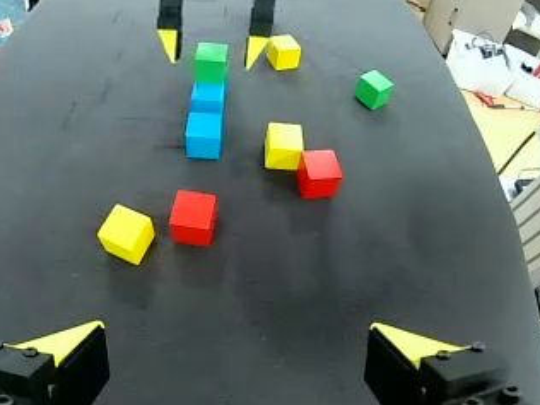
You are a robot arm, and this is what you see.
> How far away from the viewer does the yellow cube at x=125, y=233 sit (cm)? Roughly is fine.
26
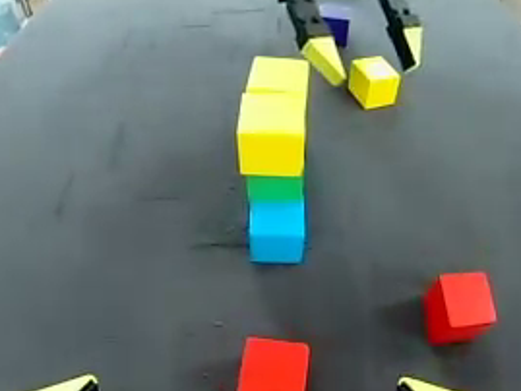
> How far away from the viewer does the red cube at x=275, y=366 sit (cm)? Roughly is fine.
18
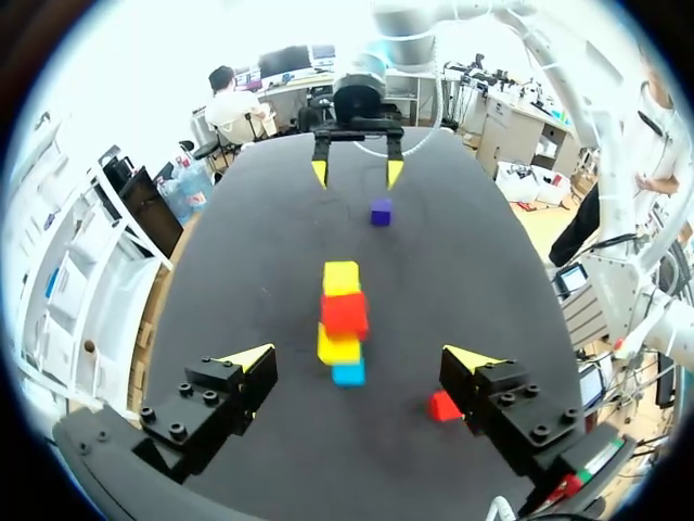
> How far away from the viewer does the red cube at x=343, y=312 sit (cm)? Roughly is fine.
16
